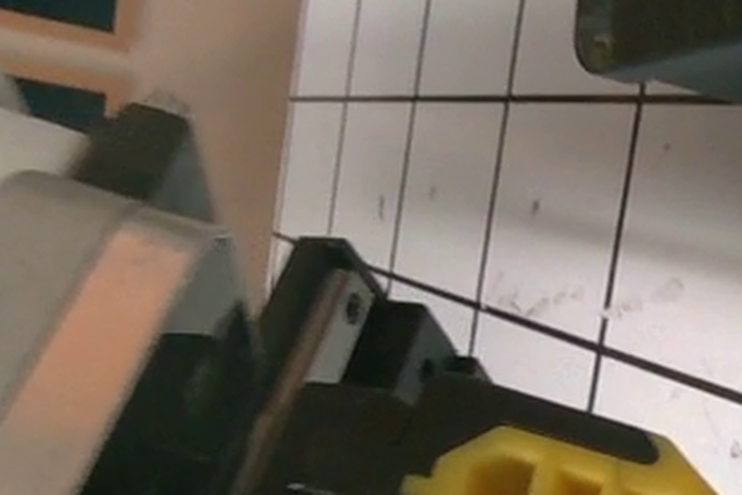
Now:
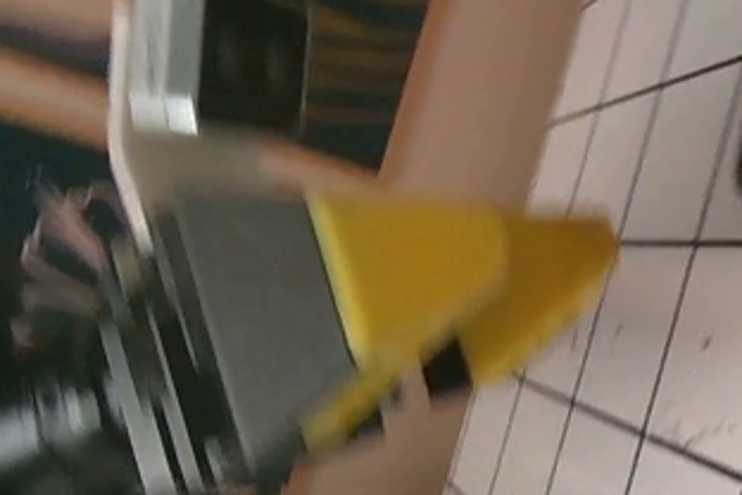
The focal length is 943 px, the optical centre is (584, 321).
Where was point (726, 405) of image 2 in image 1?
[567, 272]
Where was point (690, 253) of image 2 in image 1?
[502, 110]
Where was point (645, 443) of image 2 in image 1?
[481, 315]
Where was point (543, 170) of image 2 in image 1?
[310, 13]
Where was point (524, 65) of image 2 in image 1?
out of view
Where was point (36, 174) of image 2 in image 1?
out of view
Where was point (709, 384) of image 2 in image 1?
[545, 251]
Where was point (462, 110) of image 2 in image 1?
out of view
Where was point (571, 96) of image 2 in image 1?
out of view
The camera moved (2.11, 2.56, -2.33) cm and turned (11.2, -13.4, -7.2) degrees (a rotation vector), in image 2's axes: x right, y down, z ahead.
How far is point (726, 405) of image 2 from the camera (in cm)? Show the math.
Match in image 1: (567, 272)
Lens distortion: small
Corrected for the turn = (567, 272) rotated by (-11.2, 13.4, 7.2) degrees = (786, 471)
Parallax in y = 471 - 405 = 66 px
Pixels from centre = 471 - 321 = 150 px
Depth = (focal length × move down - pixels from centre × move ahead) / parallax = (943 × 2.56 - 150 × (-2.33)) / 66 = (2414.08 - (-349.5)) / 66 = 2763.58 / 66 = 41.9 cm
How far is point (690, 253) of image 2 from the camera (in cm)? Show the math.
Match in image 1: (502, 110)
Lens distortion: small
Corrected for the turn = (502, 110) rotated by (-11.2, 13.4, 7.2) degrees = (739, 302)
Parallax in x = 739 - 690 = 49 px
Pixels from centre = 739 - 584 = 155 px
Depth = (focal length × move right - pixels from centre × move ahead) / parallax = (943 × 2.11 - 155 × (-2.33)) / 49 = (1989.73 - (-361.15)) / 49 = 2350.88 / 49 = 48.0 cm
